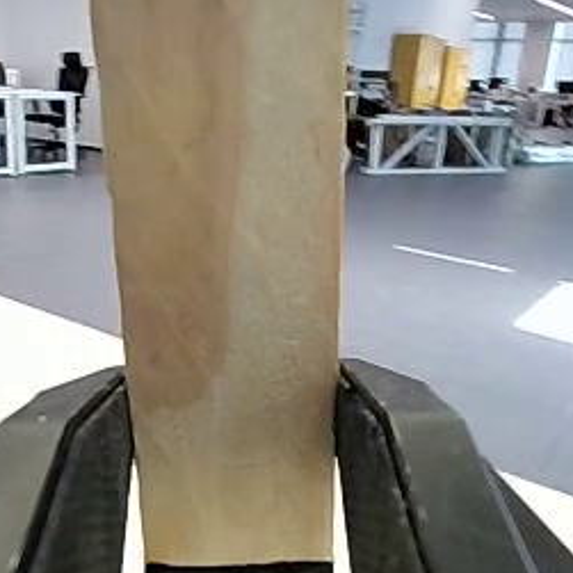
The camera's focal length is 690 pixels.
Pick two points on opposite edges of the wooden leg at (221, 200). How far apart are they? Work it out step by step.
Real size ≈ 2.9 cm
Edges: (113, 200), (341, 200)
Apparent size = 341 − 113 = 228 px
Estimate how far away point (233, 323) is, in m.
0.092
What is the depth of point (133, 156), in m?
0.087
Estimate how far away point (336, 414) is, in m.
0.094
